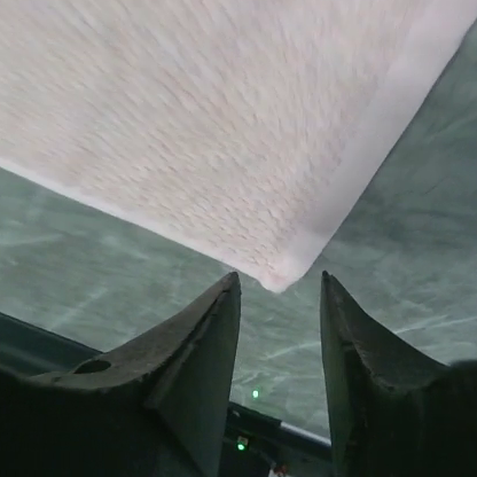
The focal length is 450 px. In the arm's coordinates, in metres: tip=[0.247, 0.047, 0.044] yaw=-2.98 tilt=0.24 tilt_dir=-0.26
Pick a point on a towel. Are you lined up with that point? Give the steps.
Towel: pixel (214, 99)
Where the gripper would land: (298, 223)
Offset right in the picture ≈ -0.026 m
Offset up in the picture ≈ 0.049 m
Picture right, in the arm's axes = (cos(yaw), sin(yaw)) = (cos(-2.98), sin(-2.98)) = (-0.987, -0.161)
Picture up, in the arm's axes = (-sin(yaw), cos(yaw)) = (0.161, -0.987)
Move = offset right · picture right + offset up · picture up = -0.026 · (-0.987, -0.161) + 0.049 · (0.161, -0.987) = (0.034, -0.044) m
Goal = tip + move = (0.247, 0.047) + (0.034, -0.044) = (0.281, 0.003) m
Length of the move = √(0.034² + (-0.044)²) = 0.056 m
Lined up (within 0.02 m)? 0.056 ≥ 0.02, so no
